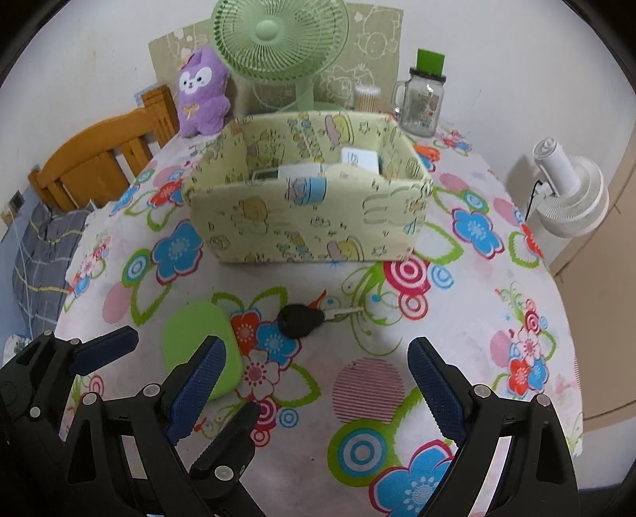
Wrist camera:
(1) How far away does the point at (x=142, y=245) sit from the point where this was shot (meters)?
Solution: 0.271 m.
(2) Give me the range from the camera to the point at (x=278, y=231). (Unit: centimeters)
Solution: 19.7 cm.
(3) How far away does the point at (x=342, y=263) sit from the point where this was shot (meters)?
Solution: 0.241 m.
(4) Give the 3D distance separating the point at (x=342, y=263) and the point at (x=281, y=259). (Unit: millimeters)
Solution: 60 mm.
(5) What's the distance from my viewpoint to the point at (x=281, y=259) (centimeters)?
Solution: 23.3 cm.
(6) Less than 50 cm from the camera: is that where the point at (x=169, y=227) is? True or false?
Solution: True.
